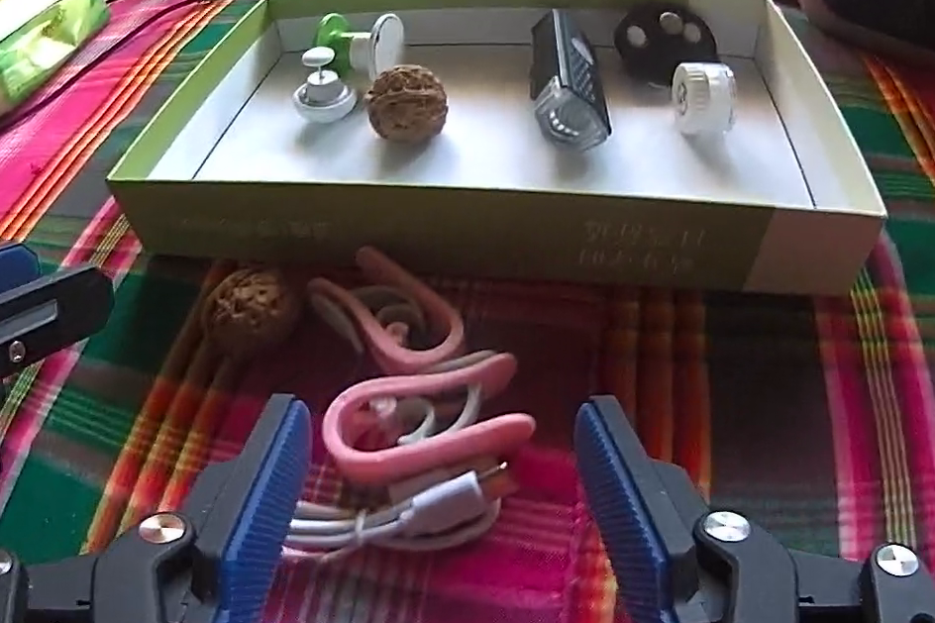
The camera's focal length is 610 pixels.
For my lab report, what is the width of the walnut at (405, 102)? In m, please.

About 0.029 m.

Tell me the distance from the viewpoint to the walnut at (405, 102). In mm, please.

About 210 mm.

